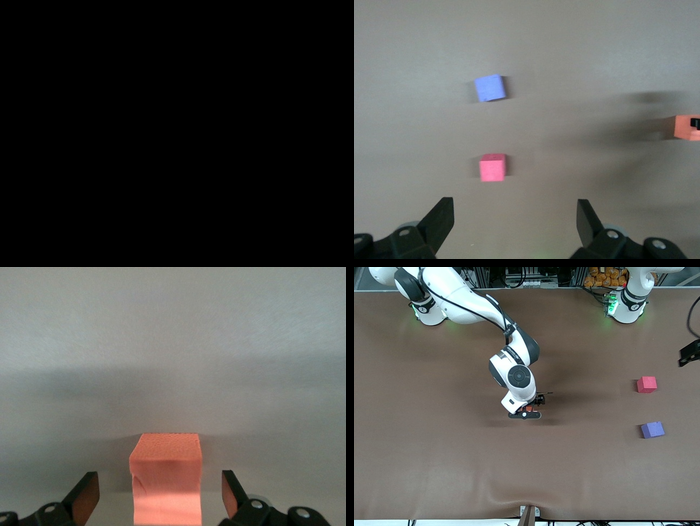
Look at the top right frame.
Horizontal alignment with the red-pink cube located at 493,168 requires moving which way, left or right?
Left, that's it.
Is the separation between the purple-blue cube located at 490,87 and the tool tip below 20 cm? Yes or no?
No
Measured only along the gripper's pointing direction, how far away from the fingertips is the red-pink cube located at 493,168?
393 mm forward.
